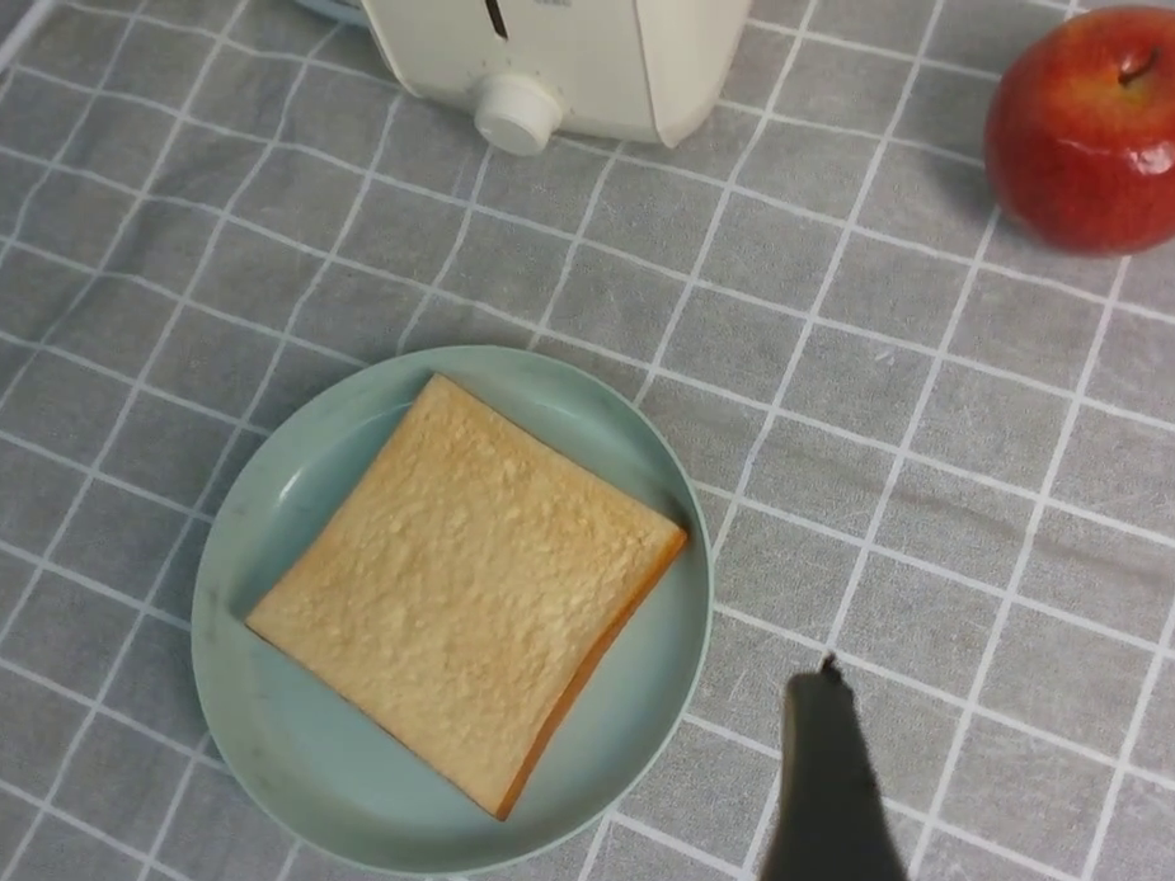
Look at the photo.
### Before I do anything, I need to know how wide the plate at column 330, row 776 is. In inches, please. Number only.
7.3

